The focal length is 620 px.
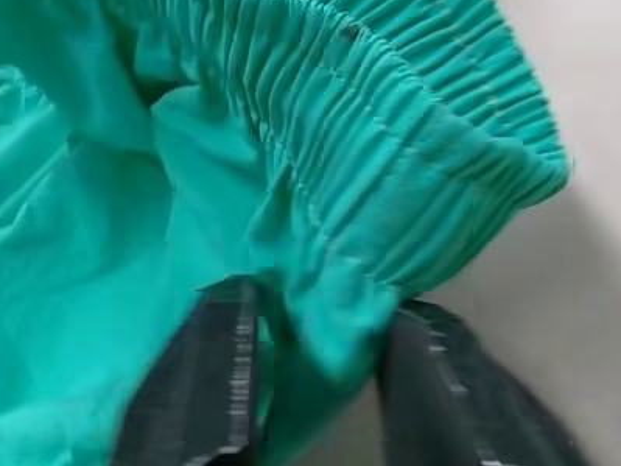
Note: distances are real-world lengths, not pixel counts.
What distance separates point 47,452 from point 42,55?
89 millimetres

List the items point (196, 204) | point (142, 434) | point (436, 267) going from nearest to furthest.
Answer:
1. point (142, 434)
2. point (436, 267)
3. point (196, 204)

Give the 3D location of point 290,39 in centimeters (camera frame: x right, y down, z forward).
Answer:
(-0.3, -2.8, 9.0)

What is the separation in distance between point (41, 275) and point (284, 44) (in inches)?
4.49

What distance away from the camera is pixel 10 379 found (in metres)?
0.15

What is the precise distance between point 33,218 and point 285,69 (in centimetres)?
11.5

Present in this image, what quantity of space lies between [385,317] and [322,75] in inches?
1.38

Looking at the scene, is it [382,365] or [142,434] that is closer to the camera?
[142,434]

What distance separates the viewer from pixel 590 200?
134 mm

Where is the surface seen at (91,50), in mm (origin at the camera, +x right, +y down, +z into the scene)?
(-45, -38, 127)

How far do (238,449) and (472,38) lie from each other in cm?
6.7

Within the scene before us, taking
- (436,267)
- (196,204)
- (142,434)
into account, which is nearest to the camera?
(142,434)

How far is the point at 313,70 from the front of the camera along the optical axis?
9.0cm

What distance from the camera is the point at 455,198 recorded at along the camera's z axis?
0.08m

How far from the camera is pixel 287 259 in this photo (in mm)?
95

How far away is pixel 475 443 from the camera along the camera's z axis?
0.06m

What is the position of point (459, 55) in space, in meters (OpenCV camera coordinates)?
(0.021, -0.025, 0.092)

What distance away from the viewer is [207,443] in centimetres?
6.0

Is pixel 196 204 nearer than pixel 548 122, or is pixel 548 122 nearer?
pixel 548 122

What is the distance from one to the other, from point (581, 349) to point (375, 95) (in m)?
0.07

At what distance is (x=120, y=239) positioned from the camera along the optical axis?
0.17 metres

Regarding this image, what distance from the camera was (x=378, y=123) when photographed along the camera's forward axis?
0.275ft

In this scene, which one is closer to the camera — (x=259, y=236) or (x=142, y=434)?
(x=142, y=434)
